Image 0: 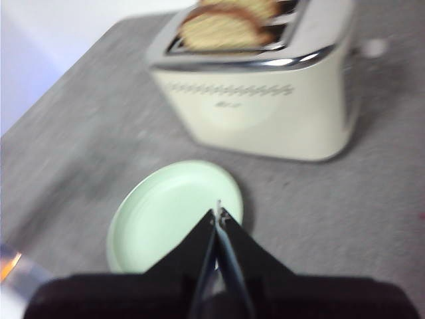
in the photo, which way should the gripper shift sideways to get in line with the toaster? right
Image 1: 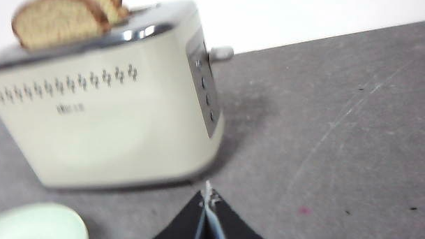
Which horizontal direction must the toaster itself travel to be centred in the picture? right
